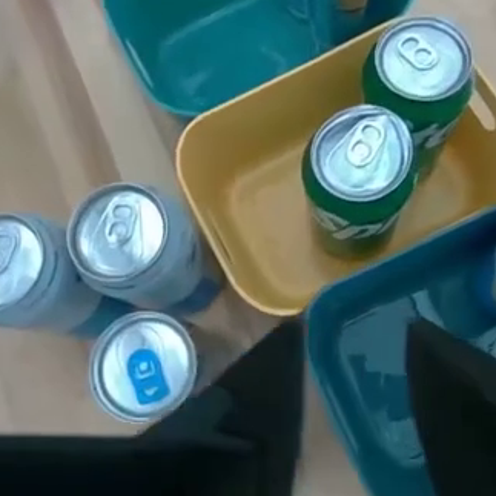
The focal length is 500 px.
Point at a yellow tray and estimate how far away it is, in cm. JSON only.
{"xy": [241, 143], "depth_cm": 36.0}
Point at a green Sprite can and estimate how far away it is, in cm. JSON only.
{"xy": [419, 82], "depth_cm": 26.7}
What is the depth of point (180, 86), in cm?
41.0
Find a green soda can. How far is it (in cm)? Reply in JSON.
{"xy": [358, 160], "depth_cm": 25.8}
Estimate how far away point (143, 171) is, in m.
0.40
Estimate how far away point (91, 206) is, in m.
0.26
